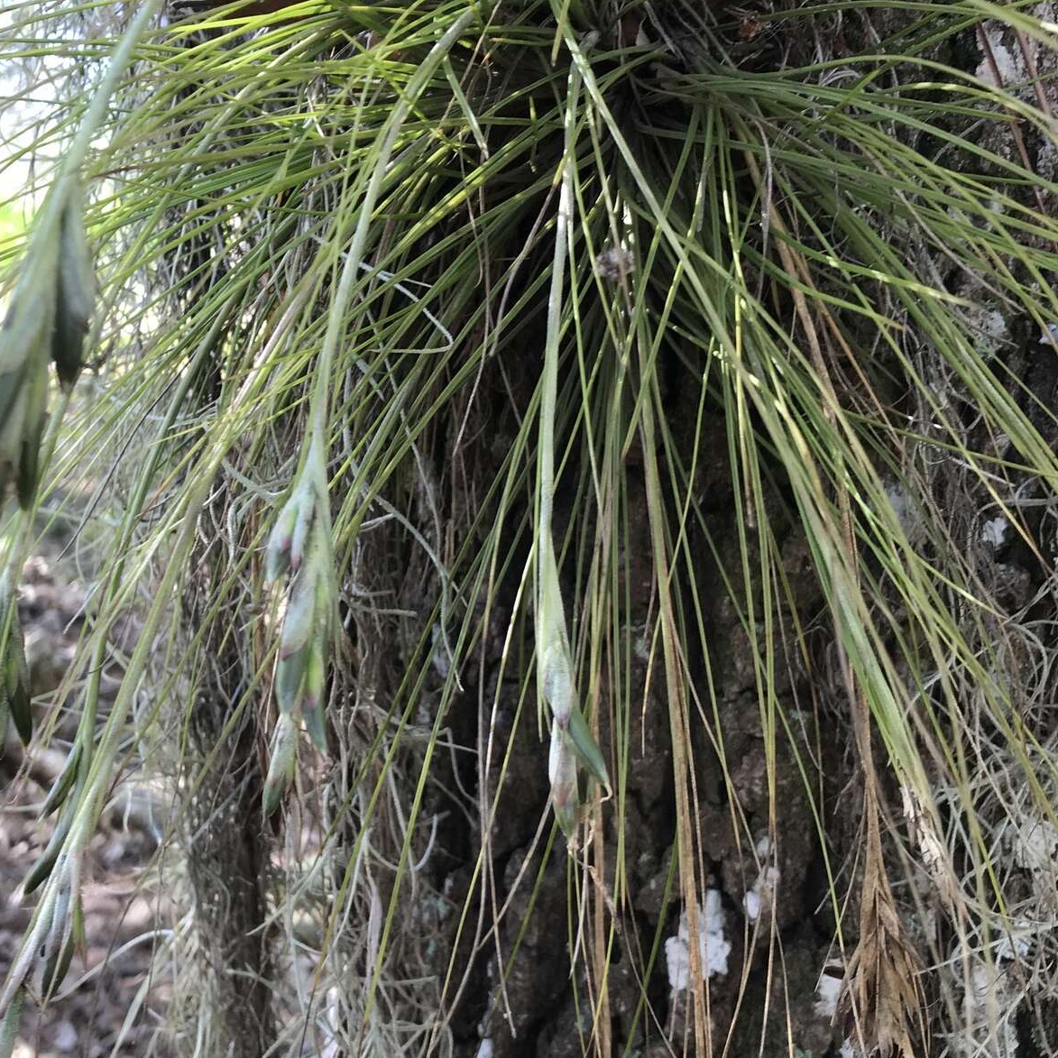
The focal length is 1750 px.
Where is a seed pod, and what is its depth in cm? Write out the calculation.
Location: (72, 295)
Edges: (69, 387), (76, 191)
Size in the image = √((76 − 69)² + (387 − 191)²) = 196 px
Real size ≈ 2.9 cm
Depth = focal length × real size ÷ size in the image = 1750 × 2.9 ÷ 196 = 25.9 cm
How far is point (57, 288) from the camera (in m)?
0.257
